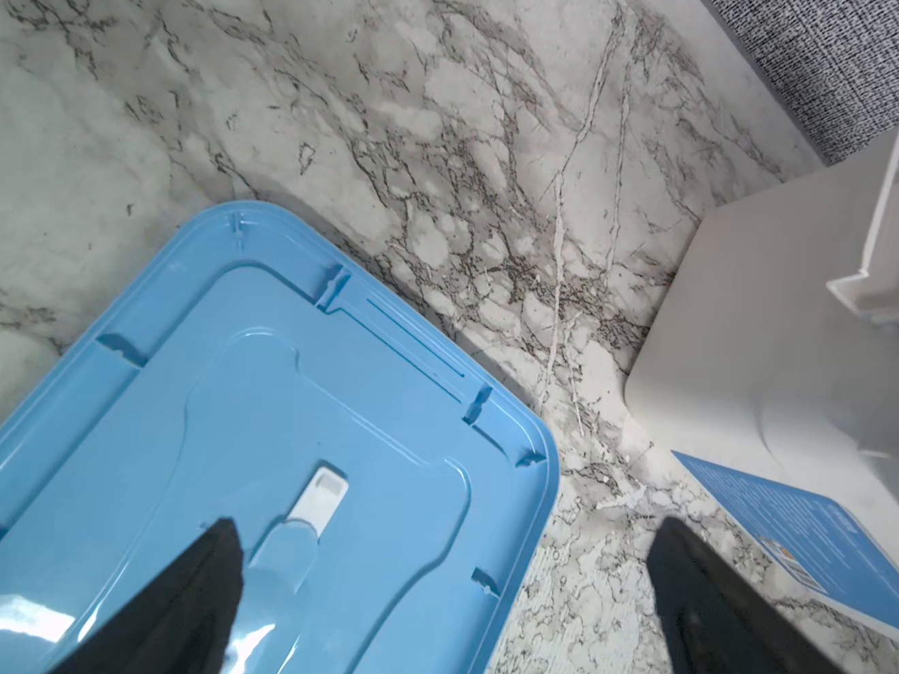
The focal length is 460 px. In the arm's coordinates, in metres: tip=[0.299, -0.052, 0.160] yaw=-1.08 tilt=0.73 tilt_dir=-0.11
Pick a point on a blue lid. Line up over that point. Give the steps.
Blue lid: pixel (259, 395)
Spot straight below the gripper: (305, 429)
Gap right in the picture ~ -0.023 m
Gap up in the picture ~ 0.017 m
Picture right, in the arm's axes = (cos(yaw), sin(yaw)) = (cos(-1.08), sin(-1.08)) = (0.471, -0.882)
Picture up, in the arm's axes = (-sin(yaw), cos(yaw)) = (0.882, 0.471)
Move = gap right * picture right + gap up * picture up = -0.023 * (0.471, -0.882) + 0.017 * (0.882, 0.471) = (0.004, 0.028) m
New position = tip + move = (0.299, -0.052) + (0.004, 0.028) = (0.303, -0.024) m
Distance to move = sqrt(0.004**2 + 0.028**2) = 0.028 m
Lined up already (within 0.02 m)? 0.028 >= 0.02, so no
